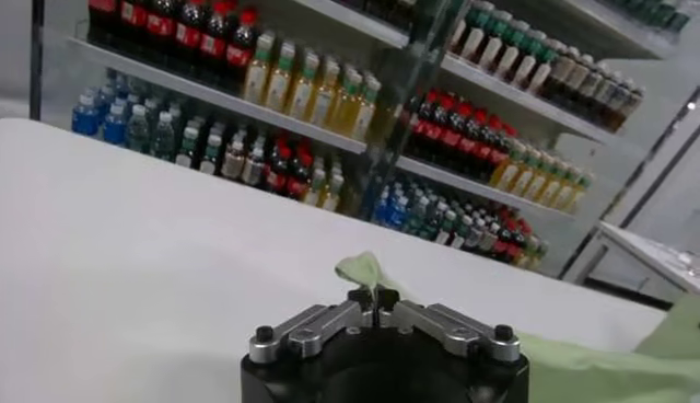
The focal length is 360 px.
Say the depth of the spot at pixel [106, 122]. In feet, please. Tell me briefly. -> About 3.5 feet.
Say the depth of the spot at pixel [459, 165]. In feet, please. Tell me briefly. -> About 4.4 feet.
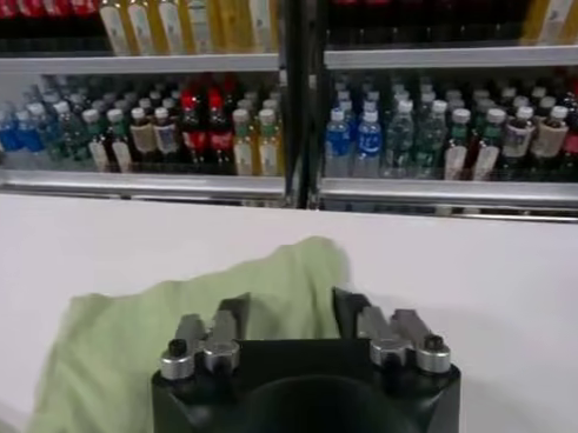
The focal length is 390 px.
Say the depth of the spot at pixel [210, 145]. In feet, please. Tell me briefly. -> About 3.5 feet.
Say the depth of the spot at pixel [44, 394]. In feet, please. Tell me briefly. -> About 0.6 feet.
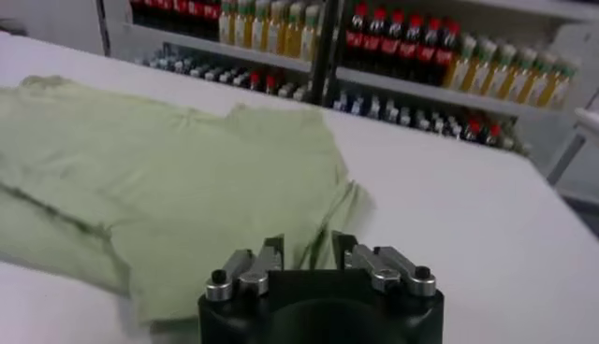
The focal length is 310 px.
Say the depth of the spot at pixel [377, 83]. In feet, please. Tell me briefly. -> About 4.2 feet.
Say the depth of the spot at pixel [25, 78]. In feet, please. Tell me briefly. -> About 1.8 feet.
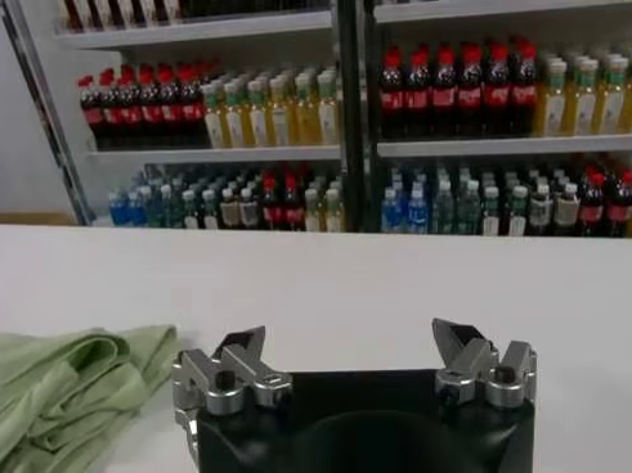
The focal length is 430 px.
Say the depth of the spot at pixel [573, 370]. In feet, please. Tell me briefly. -> About 1.1 feet.
Say the depth of the spot at pixel [8, 160]. In feet, please. Tell me briefly. -> About 7.8 feet.
